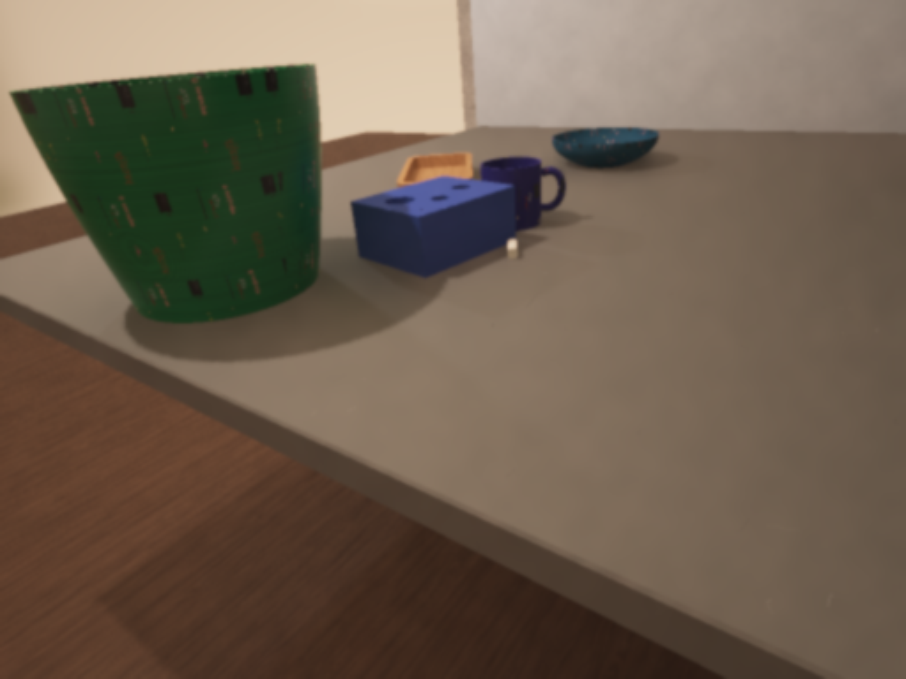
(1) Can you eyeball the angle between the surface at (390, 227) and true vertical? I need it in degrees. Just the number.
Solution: 0
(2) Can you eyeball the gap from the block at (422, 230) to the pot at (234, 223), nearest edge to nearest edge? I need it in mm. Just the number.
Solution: 35
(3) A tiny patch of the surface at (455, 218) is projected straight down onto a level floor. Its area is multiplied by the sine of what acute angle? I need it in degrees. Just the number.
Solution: 0
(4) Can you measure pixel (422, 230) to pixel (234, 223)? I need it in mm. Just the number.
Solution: 171
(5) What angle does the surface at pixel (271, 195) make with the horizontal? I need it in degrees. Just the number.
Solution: 80
